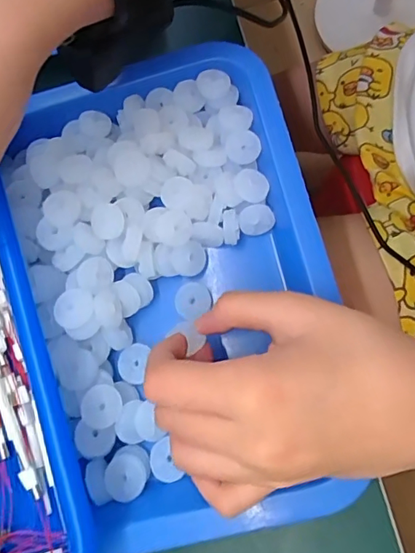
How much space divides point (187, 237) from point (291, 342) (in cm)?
9.5

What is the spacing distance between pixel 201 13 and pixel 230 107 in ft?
0.257

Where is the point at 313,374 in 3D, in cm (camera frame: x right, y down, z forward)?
(4.3, 3.7, 21.0)

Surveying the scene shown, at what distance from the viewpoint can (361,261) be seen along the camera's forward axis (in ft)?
1.470

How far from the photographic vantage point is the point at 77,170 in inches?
11.52

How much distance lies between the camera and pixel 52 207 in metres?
0.284

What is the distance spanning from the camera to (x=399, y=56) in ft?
1.662

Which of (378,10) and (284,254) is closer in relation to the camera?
(284,254)

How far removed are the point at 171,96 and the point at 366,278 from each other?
0.244 m

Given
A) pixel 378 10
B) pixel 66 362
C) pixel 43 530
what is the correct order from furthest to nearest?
pixel 378 10
pixel 66 362
pixel 43 530

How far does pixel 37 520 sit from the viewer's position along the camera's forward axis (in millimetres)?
259

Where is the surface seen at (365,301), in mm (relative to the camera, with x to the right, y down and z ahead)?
(136, 18, 434)

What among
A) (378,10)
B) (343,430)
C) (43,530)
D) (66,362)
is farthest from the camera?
(378,10)

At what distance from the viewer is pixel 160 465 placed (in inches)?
11.27

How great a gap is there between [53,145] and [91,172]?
0.034m

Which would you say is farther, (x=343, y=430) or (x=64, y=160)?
(x=64, y=160)

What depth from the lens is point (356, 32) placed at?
1243 millimetres

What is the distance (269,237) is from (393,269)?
0.190m

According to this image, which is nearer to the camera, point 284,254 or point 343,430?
point 343,430

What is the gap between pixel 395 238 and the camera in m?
0.447

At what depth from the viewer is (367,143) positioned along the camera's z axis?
20.90 inches

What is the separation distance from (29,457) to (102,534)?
51mm

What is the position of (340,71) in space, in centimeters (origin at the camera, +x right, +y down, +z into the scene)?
(16.7, -25.5, 57.0)
